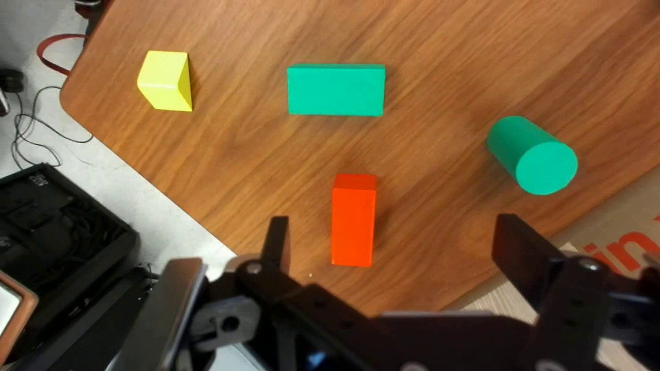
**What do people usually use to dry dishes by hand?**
A tea towel

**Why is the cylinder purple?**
The cylinder isn't purple; it's green.

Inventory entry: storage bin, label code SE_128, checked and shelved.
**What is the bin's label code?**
The bin's label code is SE_128.

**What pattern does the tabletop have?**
Wood grain

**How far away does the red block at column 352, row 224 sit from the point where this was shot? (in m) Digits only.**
0.271

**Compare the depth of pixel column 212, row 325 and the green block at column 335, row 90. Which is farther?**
green block at column 335, row 90

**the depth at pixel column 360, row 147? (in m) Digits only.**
0.286

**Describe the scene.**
Several brightly coloured blocks are spread out on a wooden table, seen from above. Dark gripper parts reach in from the bottom edge. Black equipment and a cable lie on the pale floor to the left, and some cardboard is at the lower right.

